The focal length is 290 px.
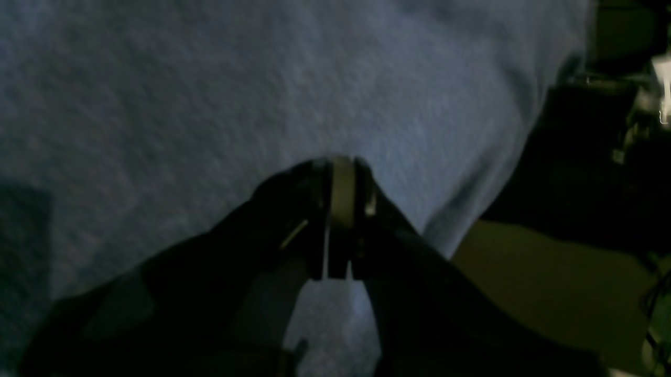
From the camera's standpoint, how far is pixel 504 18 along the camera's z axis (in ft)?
0.625
